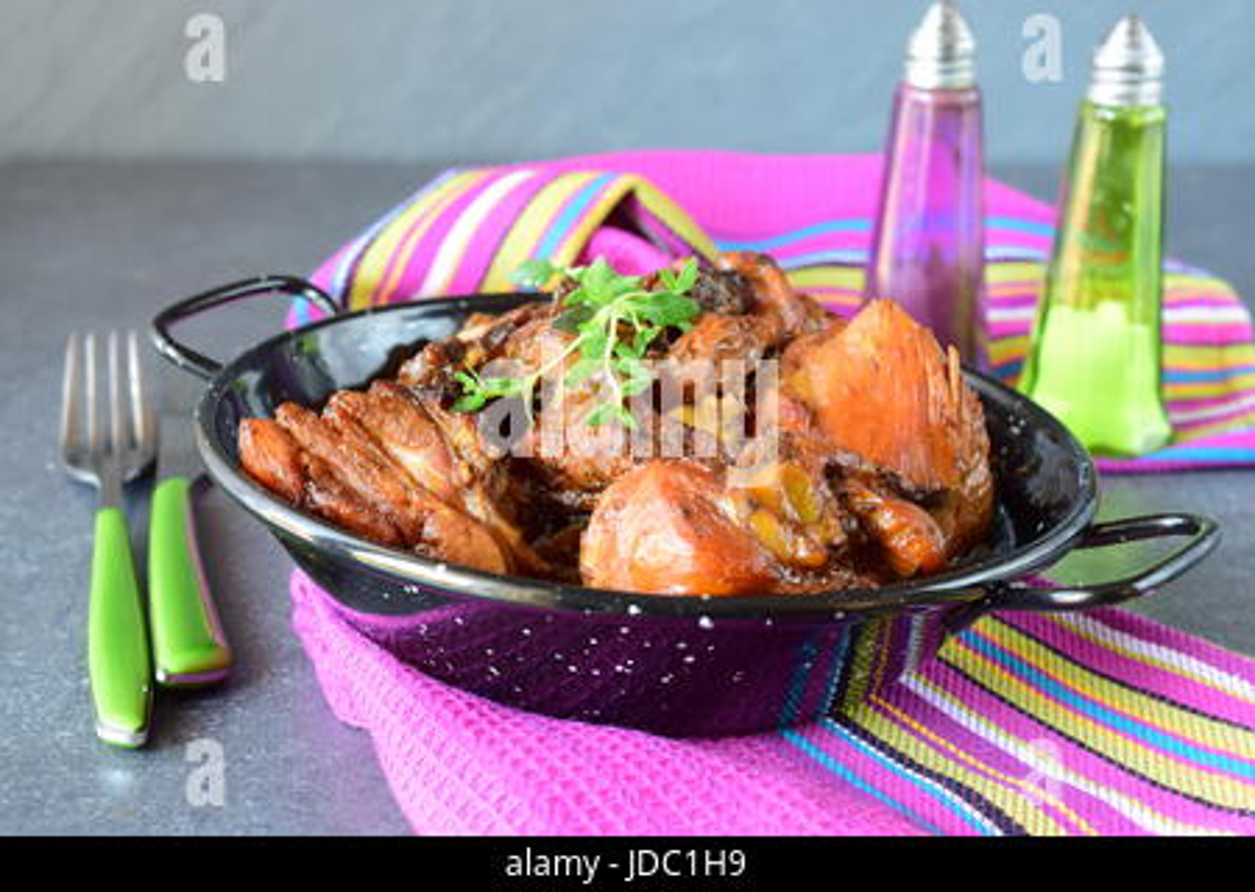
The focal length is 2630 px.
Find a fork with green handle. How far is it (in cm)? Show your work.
Pixel: (110, 528)
Edges: (93, 335), (124, 745)
Span in the image = sqrt((124 - 93)^2 + (745 - 335)^2) = 411 px
True span ≈ 11.8 cm
Depth = focal length * true span / span in the image = 2630 * 11.8 / 411 = 75.5 cm
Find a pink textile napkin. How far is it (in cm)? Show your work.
Pixel: (561, 762)
Edges: (327, 701), (913, 834)
Span in the image = sqrt((913 - 327)^2 + (834 - 701)^2) = 601 px
True span ≈ 14.9 cm
Depth = focal length * true span / span in the image = 2630 * 14.9 / 601 = 65.2 cm
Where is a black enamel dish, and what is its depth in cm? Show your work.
Pixel: (648, 628)
Edges: (213, 478), (1183, 570)
Span in the image = sqrt((1183 - 213)^2 + (570 - 478)^2) = 974 px
True span ≈ 24.0 cm
Depth = focal length * true span / span in the image = 2630 * 24.0 / 974 = 64.8 cm
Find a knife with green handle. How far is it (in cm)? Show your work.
Pixel: (179, 572)
Edges: (168, 416), (191, 687)
Span in the image = sqrt((191 - 168)^2 + (687 - 416)^2) = 272 px
True span ≈ 7.7 cm
Depth = focal length * true span / span in the image = 2630 * 7.7 / 272 = 74.5 cm
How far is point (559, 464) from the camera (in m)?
0.70
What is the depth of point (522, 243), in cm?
93.6
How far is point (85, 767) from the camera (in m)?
0.69
